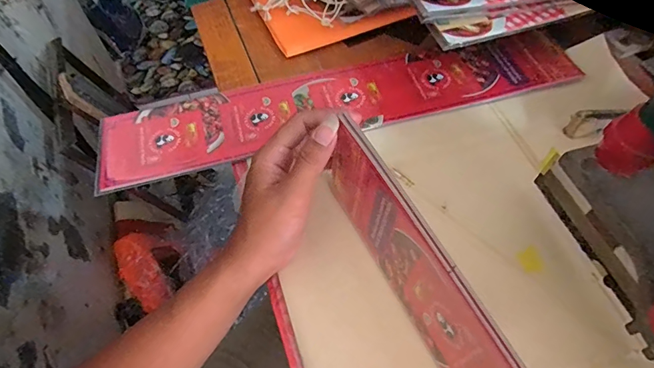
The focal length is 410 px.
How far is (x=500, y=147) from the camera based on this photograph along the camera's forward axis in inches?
17.37

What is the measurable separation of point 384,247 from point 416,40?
0.314 m

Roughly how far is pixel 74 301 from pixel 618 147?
3.141ft

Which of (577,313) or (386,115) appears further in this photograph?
(386,115)

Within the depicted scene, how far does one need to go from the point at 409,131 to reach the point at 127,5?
1.747 m

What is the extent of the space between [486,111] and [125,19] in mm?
1716

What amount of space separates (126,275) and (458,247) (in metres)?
0.988

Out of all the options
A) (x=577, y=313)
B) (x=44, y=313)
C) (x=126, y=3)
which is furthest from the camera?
(x=126, y=3)

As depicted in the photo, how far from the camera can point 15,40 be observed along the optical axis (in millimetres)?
992

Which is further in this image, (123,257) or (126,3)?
(126,3)

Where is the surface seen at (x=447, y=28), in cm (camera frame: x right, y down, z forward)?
(12.6, -16.3, 43.0)

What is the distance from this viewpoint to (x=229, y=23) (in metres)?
0.566

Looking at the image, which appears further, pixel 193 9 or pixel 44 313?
pixel 44 313

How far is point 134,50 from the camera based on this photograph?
5.776ft

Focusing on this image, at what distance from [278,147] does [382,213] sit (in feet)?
0.337

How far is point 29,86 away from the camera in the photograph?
3.074 ft

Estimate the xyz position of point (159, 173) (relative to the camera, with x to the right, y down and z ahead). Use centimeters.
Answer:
(-17.6, -1.1, 43.5)

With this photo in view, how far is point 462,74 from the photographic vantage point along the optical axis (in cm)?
49.7

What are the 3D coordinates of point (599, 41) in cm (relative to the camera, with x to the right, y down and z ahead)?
(33.2, -17.4, 50.2)

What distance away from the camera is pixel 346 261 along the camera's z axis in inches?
15.03

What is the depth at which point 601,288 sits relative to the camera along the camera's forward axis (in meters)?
0.361

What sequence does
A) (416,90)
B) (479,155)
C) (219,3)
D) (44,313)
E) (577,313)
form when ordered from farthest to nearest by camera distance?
1. (44,313)
2. (219,3)
3. (416,90)
4. (479,155)
5. (577,313)

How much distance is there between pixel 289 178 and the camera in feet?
1.098
